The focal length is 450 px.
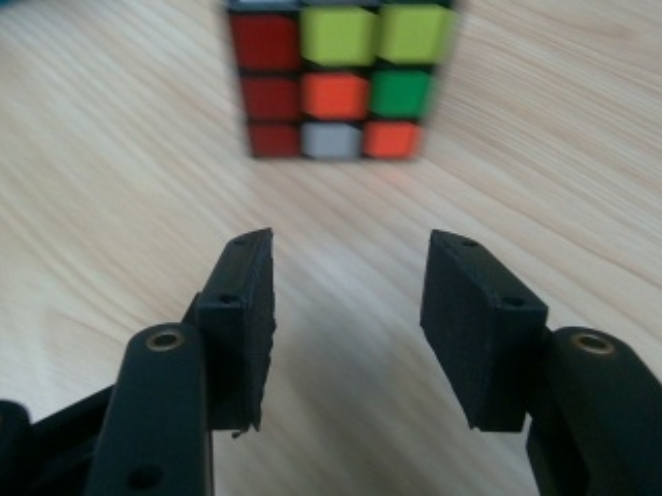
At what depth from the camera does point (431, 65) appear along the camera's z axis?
0.118 meters

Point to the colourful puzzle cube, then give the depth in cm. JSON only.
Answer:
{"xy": [338, 79], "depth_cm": 12.0}

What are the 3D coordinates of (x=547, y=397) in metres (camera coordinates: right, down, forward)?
(0.033, 0.023, 0.070)

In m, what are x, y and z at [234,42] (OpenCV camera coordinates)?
(-0.024, -0.051, 0.110)

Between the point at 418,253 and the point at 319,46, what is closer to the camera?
the point at 319,46

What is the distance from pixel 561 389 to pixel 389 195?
3.53 inches

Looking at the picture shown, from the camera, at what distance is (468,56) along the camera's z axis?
177 mm

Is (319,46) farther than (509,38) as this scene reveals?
No

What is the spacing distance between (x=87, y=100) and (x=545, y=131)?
0.165m

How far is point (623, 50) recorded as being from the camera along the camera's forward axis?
0.180 meters

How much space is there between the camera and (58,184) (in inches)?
5.64

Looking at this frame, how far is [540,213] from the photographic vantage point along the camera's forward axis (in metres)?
0.143

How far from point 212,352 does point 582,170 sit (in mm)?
136

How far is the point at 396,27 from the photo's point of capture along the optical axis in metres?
0.109

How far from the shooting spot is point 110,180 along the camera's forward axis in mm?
145

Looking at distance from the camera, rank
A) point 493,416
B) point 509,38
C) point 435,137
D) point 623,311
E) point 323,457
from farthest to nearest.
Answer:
point 509,38, point 435,137, point 623,311, point 323,457, point 493,416

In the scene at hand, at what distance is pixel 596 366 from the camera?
64 mm

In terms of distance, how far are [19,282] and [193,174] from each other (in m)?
0.061
